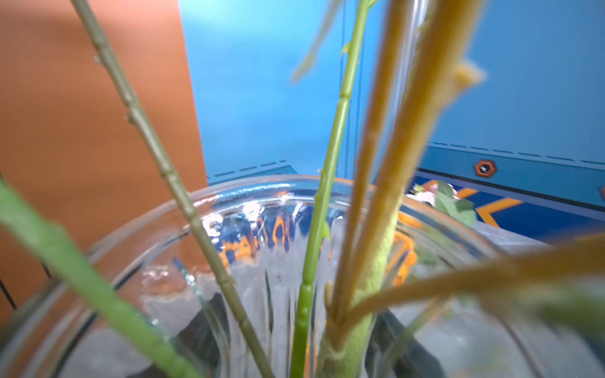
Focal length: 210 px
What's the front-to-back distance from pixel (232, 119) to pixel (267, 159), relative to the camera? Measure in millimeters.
61 millimetres
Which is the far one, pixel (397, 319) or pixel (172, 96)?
pixel (172, 96)
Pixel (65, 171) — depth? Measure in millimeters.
246 millimetres
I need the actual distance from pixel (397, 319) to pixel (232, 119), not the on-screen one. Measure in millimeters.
329 millimetres
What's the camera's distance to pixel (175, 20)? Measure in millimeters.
273 millimetres
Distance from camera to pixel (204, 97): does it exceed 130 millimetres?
yes
